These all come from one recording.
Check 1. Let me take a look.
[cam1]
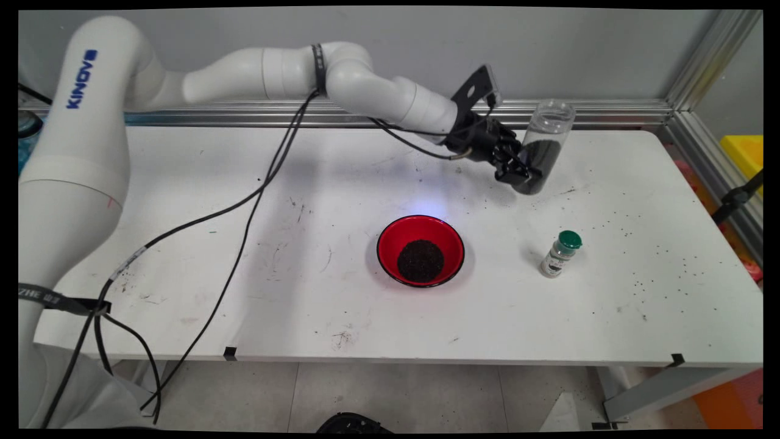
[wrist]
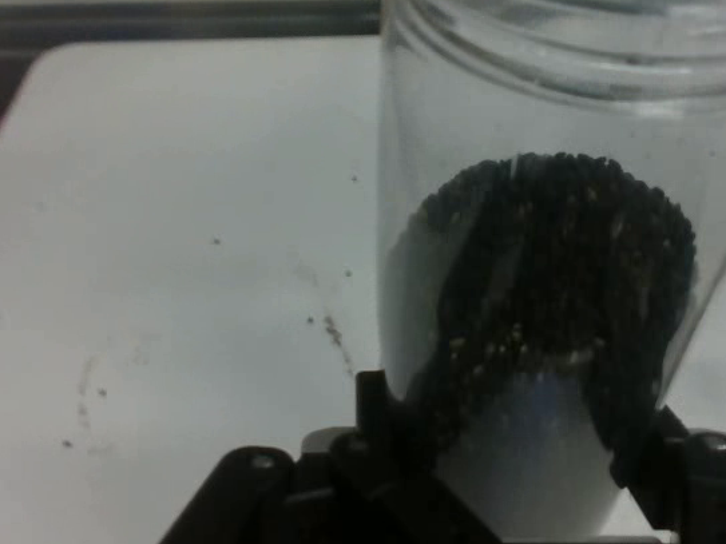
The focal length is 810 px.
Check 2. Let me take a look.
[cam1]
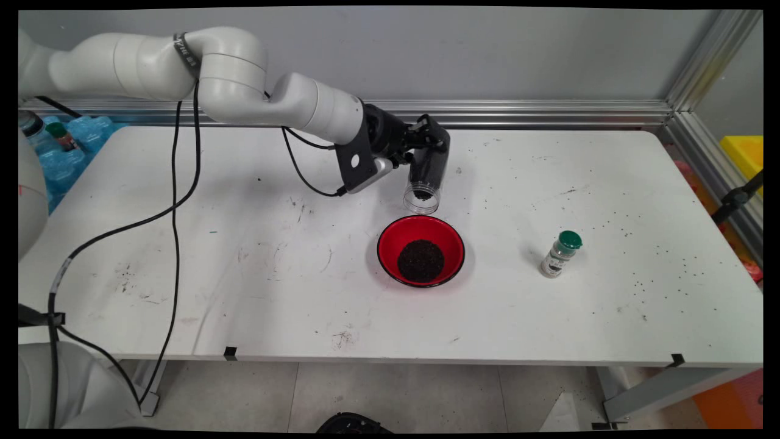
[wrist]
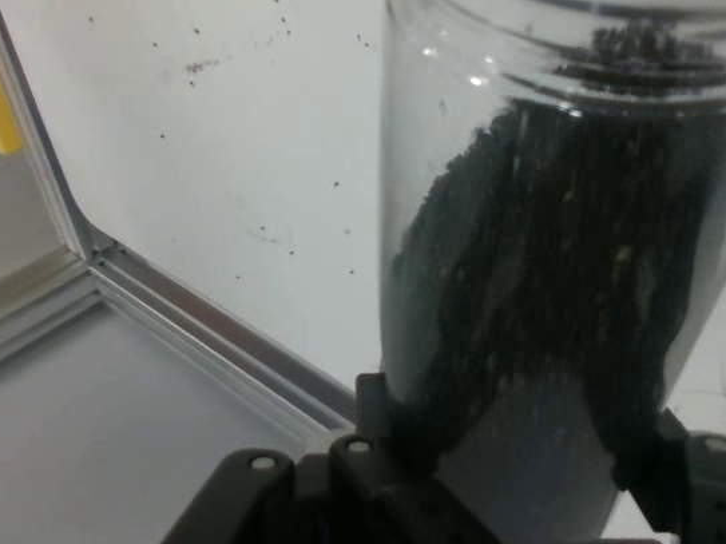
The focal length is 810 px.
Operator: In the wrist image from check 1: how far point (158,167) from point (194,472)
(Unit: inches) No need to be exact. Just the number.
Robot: 8
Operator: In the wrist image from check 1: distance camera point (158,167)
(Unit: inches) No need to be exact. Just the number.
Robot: 19
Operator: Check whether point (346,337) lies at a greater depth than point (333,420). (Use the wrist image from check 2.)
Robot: no
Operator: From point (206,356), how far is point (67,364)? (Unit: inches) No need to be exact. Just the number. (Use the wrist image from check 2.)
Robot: 8
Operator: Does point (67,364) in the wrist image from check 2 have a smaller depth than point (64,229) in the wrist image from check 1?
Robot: no
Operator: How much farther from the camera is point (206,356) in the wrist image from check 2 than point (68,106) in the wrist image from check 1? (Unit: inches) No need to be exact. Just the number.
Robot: 12
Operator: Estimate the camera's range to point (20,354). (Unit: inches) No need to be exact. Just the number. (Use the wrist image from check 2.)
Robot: 37
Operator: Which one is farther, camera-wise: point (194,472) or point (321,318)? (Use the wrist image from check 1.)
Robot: point (321,318)
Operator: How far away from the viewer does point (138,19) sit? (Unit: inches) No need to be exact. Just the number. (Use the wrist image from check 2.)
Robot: 20
